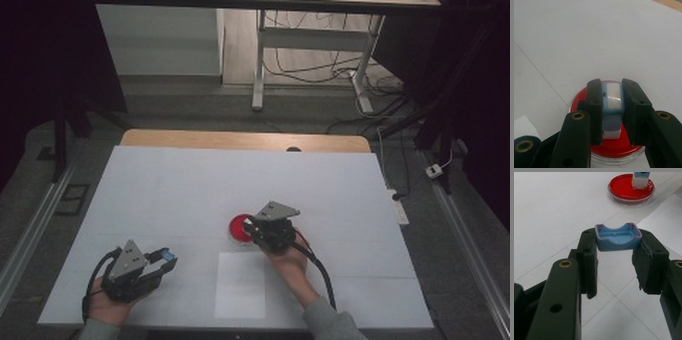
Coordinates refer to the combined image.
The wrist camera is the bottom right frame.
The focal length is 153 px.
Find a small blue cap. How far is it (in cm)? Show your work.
Location: (617, 237)
Endpoints: (596, 238), (641, 236)
Apparent size = sqrt((641 - 596)**2 + (238 - 236)**2) = 45 px
Physical size ~ 3.1 cm
Distance from the camera = focal length * physical size / apparent size = 153 * 3.1 / 45 = 10.5 cm
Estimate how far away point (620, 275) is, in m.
0.175
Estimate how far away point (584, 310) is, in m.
0.153
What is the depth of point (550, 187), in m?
0.289
